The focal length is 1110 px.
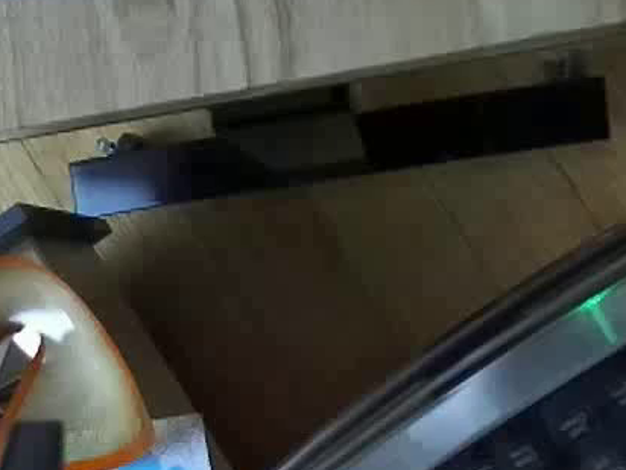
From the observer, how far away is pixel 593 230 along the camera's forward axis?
1431mm

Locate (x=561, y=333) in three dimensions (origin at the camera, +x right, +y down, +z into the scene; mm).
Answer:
(112, 47, 533)

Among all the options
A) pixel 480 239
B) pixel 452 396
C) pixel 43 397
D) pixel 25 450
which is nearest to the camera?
pixel 25 450

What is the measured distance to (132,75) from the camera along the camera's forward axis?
1.869 ft

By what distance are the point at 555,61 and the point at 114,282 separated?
58.7 cm

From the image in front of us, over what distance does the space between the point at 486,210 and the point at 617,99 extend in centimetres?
19.6

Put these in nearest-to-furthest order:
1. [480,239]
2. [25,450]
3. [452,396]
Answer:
1. [25,450]
2. [452,396]
3. [480,239]

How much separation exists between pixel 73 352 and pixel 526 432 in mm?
738

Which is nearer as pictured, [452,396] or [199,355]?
[452,396]

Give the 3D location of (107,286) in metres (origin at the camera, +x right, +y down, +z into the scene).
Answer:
(-0.242, 0.060, 1.292)

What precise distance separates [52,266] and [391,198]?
0.489 metres

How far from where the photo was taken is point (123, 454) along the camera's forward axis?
1.079m

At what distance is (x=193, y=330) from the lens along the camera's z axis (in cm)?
148.0

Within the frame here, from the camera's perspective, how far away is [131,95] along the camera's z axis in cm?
56.9

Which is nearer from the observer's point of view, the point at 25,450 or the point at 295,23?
the point at 25,450

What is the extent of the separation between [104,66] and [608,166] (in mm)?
972

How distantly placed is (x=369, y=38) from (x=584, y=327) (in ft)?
0.556

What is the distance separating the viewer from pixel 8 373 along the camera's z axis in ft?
4.258

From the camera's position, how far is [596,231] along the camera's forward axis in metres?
1.430

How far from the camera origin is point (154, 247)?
1.488 meters

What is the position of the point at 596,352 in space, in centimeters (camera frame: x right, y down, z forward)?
(12.7, 5.4, 52.8)

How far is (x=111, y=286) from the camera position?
1312 millimetres

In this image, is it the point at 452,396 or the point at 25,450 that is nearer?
the point at 25,450
